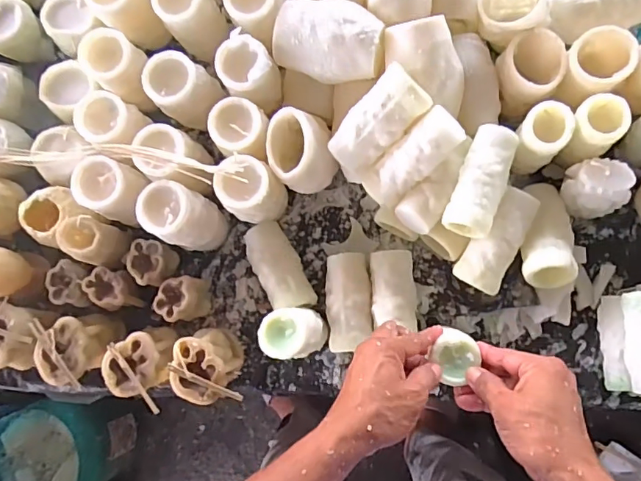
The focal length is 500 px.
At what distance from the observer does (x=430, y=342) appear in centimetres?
47.0

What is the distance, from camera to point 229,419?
1.270 m

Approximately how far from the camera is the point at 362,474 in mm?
1208

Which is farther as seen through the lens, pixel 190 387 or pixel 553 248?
pixel 190 387

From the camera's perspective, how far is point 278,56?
1.827 feet

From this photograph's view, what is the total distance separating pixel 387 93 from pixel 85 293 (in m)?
0.411

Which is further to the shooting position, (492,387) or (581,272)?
(581,272)

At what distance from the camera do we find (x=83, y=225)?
552 millimetres

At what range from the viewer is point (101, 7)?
1.932ft

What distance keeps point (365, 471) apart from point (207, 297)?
81.3 cm

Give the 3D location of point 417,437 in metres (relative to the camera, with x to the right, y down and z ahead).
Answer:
(0.215, 0.438, 1.085)

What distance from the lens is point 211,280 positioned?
0.631 m

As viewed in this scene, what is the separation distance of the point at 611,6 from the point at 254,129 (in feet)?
1.372

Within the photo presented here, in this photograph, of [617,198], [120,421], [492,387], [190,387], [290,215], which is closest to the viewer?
[492,387]

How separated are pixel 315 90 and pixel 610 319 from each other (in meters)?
0.424

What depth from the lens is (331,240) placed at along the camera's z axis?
61.7 cm

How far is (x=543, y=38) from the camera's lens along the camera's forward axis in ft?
1.686

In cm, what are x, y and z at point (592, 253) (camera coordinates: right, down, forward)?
(31.8, 1.5, 55.8)

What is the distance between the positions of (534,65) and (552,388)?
0.344 meters

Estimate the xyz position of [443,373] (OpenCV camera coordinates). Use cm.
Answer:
(12.0, 13.0, 47.4)

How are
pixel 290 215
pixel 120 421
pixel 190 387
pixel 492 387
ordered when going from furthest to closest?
pixel 120 421
pixel 290 215
pixel 190 387
pixel 492 387

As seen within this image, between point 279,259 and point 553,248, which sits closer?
point 553,248

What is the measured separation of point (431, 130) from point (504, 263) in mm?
162
